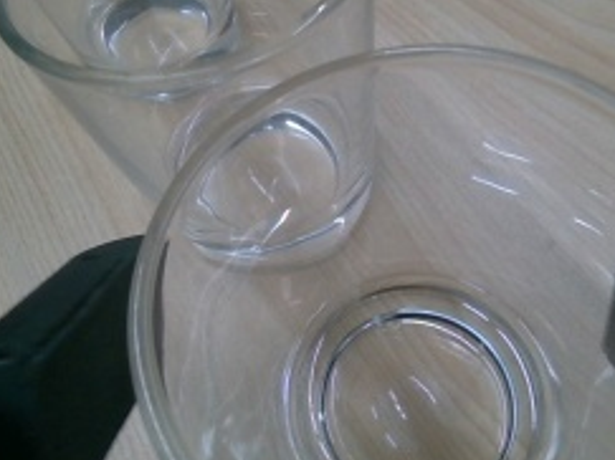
Prompt: Is point (575, 281) farther from the camera than point (13, 137)?
Response: No.

Prompt: At what distance from the camera does point (461, 453) appear?
Response: Roughly 0.130 metres.

Prompt: Which one is more in the foreground, point (145, 46) or point (239, 322)?
Response: Point (239, 322).

Prompt: I need to know if point (107, 279) is closer than 0.05 metres to the camera.
Response: No.

Prompt: Say the depth of point (375, 279).
Response: Roughly 0.154 metres.

Prompt: Distance between point (107, 279) and point (13, 137) please
Response: Roughly 0.149 metres.

Prompt: Tell me the distance between point (461, 453) and point (375, 279).
Response: Roughly 0.050 metres.

